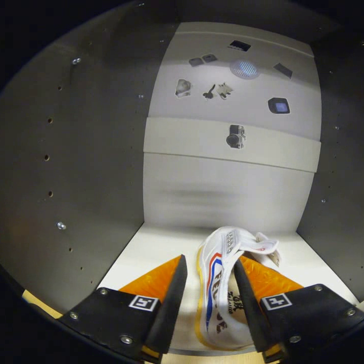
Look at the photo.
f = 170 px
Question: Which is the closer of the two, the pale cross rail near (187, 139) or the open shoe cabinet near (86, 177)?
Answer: The open shoe cabinet sits closer.

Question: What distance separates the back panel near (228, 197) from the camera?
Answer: Estimated at 11.8 inches.

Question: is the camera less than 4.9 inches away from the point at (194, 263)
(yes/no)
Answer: No

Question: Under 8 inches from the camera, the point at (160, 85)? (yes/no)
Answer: No

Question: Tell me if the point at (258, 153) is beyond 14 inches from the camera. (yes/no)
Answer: No

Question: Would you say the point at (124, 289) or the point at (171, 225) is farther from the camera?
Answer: the point at (171, 225)

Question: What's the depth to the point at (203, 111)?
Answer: Maybe 10.7 inches.

